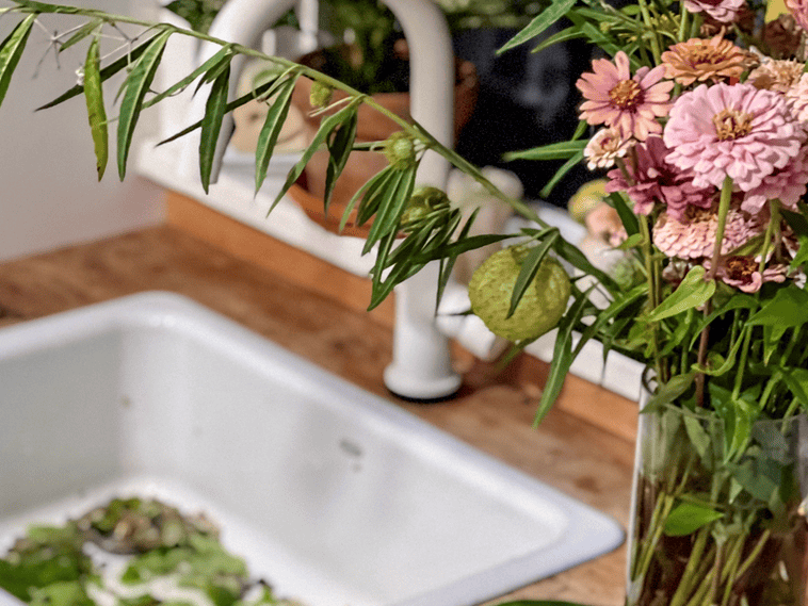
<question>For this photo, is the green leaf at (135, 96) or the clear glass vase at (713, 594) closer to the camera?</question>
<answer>the green leaf</answer>
